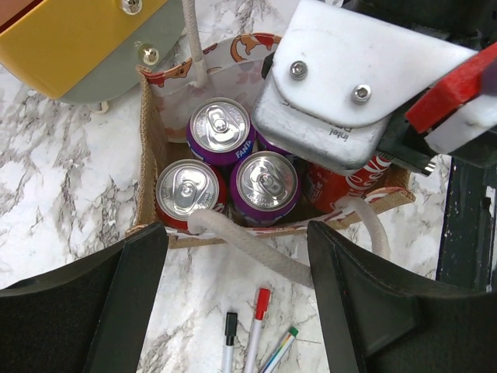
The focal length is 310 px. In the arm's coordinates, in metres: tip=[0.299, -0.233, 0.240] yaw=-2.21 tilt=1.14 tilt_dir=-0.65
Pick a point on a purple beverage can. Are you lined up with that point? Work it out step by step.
Purple beverage can: pixel (265, 186)
Where the gripper would land, going straight down: (236, 230)
Gap right in the picture ≈ 0.023 m
Gap up in the picture ≈ 0.052 m
Picture right, in the arm's axes = (cos(yaw), sin(yaw)) = (cos(-2.21), sin(-2.21)) = (-0.597, -0.803)
Picture up, in the arm's axes = (-sin(yaw), cos(yaw)) = (0.803, -0.597)
Move = gap right * picture right + gap up * picture up = 0.023 * (-0.597, -0.803) + 0.052 * (0.803, -0.597) = (0.028, -0.050) m
New position = tip + move = (0.299, -0.233) + (0.028, -0.050) = (0.327, -0.283) m
Length of the move = sqrt(0.028^2 + (-0.050)^2) = 0.057 m
Lined up (within 0.02 m)? 0.057 >= 0.02, so no
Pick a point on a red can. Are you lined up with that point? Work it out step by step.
Red can: pixel (324, 186)
Where the gripper would land, going straight down: (236, 230)
Gap right in the picture ≈ 0.075 m
Gap up in the picture ≈ 0.050 m
Picture right, in the arm's axes = (cos(yaw), sin(yaw)) = (cos(-2.21), sin(-2.21)) = (-0.597, -0.803)
Picture up, in the arm's axes = (-sin(yaw), cos(yaw)) = (0.803, -0.597)
Move = gap right * picture right + gap up * picture up = 0.075 * (-0.597, -0.803) + 0.050 * (0.803, -0.597) = (-0.005, -0.090) m
New position = tip + move = (0.299, -0.233) + (-0.005, -0.090) = (0.294, -0.323) m
Length of the move = sqrt((-0.005)^2 + (-0.090)^2) = 0.090 m
Lined up (within 0.02 m)? 0.090 >= 0.02, so no
